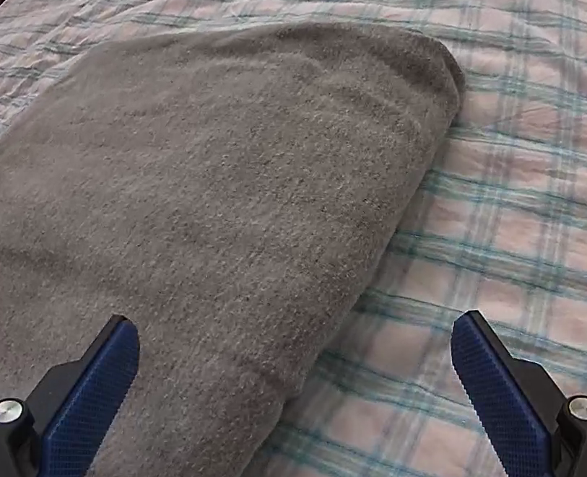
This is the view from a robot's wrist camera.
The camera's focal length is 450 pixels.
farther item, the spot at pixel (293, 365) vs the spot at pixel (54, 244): the spot at pixel (54, 244)
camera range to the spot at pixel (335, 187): 159 mm
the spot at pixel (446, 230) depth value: 189 mm
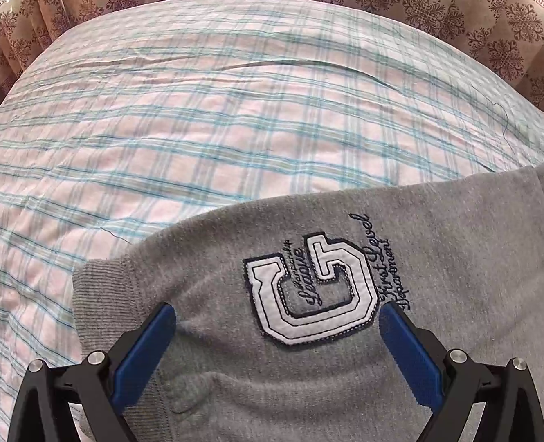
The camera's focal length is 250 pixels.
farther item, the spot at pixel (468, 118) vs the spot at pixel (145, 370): the spot at pixel (468, 118)
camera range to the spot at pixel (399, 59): 221 mm
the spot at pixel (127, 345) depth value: 70 mm
